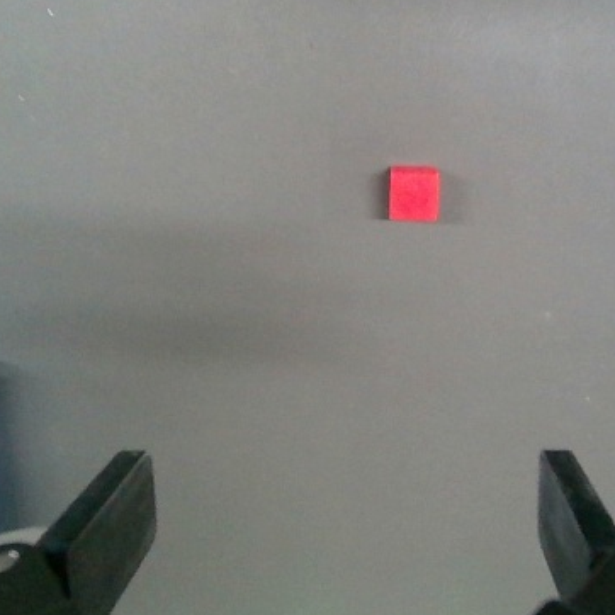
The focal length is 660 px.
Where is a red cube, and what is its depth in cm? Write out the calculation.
Location: (415, 184)
Endpoints: (414, 167), (414, 220)
Span in pixels = 220 - 167 = 53 px
True span ≈ 4.0 cm
Depth = focal length · true span / span in pixels = 660 · 4.0 / 53 = 49.8 cm
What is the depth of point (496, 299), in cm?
54.6
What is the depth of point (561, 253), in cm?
53.7
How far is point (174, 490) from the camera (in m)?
0.59
